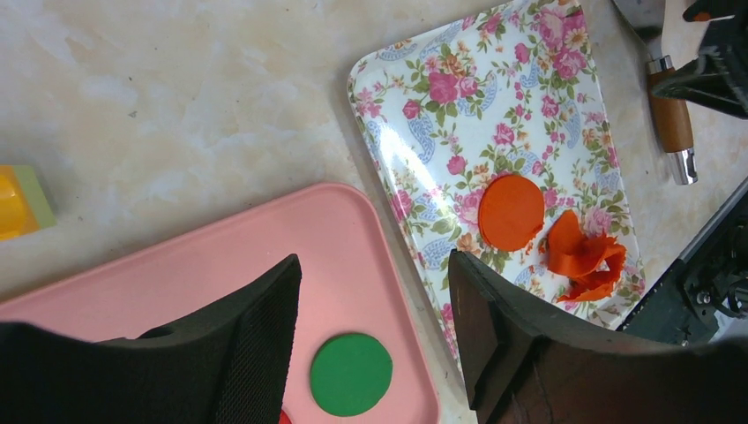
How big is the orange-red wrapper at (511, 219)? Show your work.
Real span ≈ 6.3 cm
Opposite edges: (511, 174), (511, 251)
Span in pixels = 251 − 174 = 77 px
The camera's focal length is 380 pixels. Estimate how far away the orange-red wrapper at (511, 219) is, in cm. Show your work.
Distance from the camera = focal length × real span ÷ span in pixels = 380 × 6.3 ÷ 77 = 31.1 cm
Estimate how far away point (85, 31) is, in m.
0.199
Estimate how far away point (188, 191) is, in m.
0.225
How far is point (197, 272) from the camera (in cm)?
23.0
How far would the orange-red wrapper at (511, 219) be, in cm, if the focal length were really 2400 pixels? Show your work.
Distance from the camera = focal length × real span ÷ span in pixels = 2400 × 6.3 ÷ 77 = 196.4 cm
